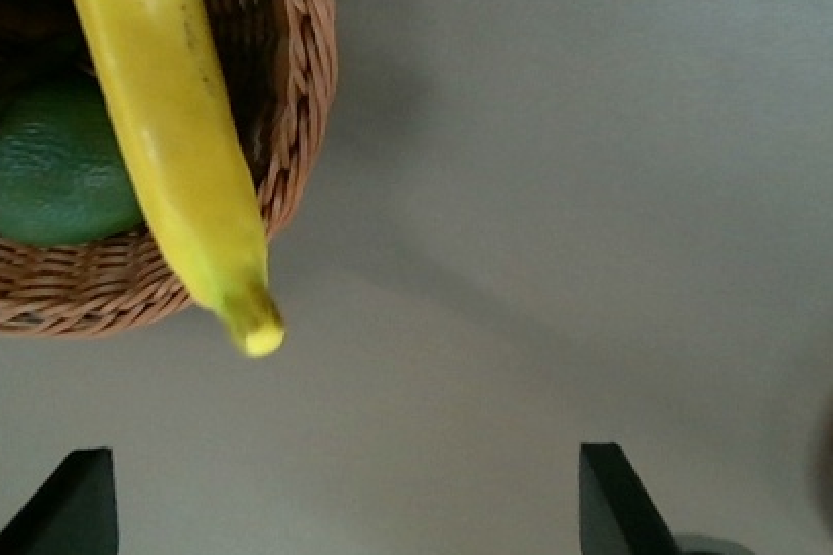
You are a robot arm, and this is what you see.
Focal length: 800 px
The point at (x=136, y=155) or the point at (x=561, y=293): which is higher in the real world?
the point at (x=136, y=155)
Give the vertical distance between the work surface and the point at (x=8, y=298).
0.062 metres
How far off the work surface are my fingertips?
0.188 metres
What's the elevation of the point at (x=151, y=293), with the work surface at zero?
0.068 metres
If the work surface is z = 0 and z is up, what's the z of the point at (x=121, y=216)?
0.067 metres
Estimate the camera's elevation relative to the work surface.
0.317 metres
